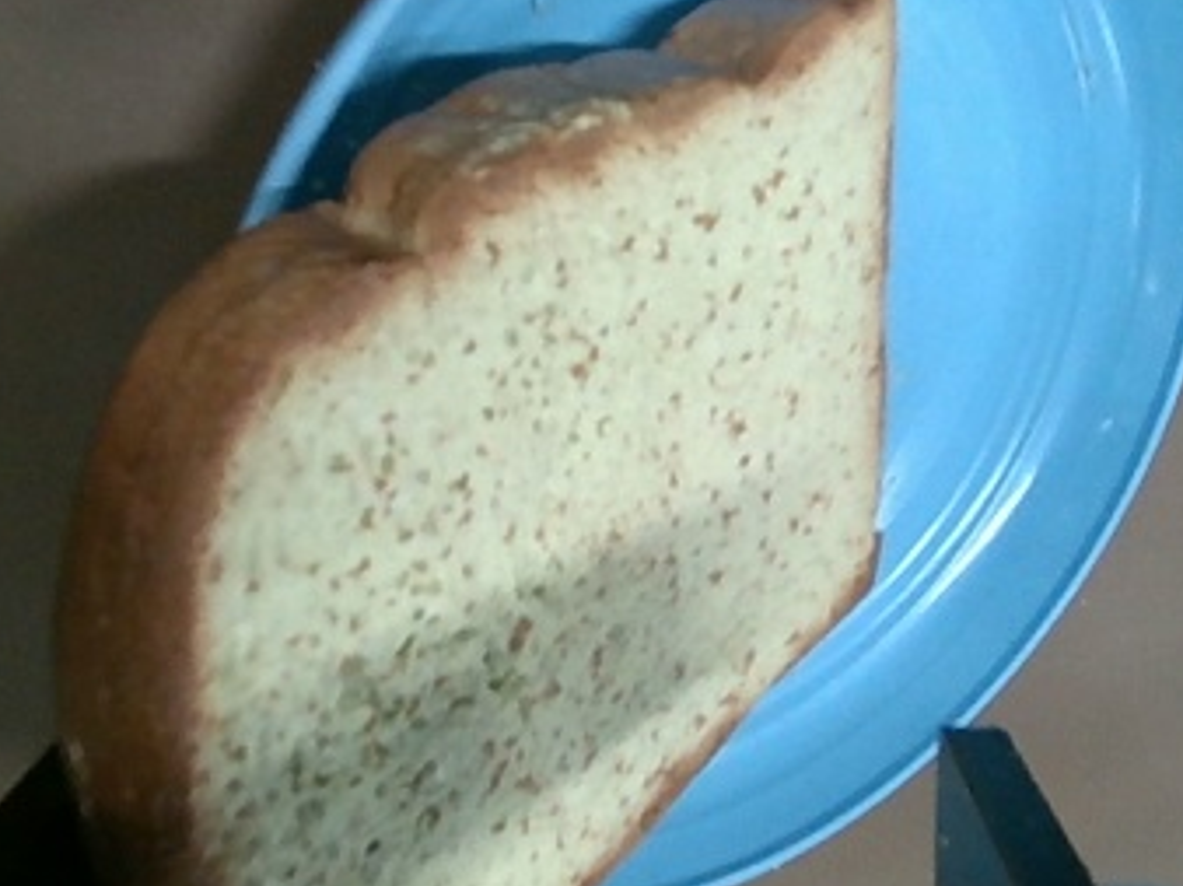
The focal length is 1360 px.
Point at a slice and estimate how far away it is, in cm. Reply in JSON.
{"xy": [512, 509], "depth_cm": 14.8}
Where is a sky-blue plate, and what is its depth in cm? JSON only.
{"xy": [1076, 92], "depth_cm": 24.8}
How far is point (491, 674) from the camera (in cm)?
15.1
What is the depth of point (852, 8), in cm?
17.6
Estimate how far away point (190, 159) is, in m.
0.173
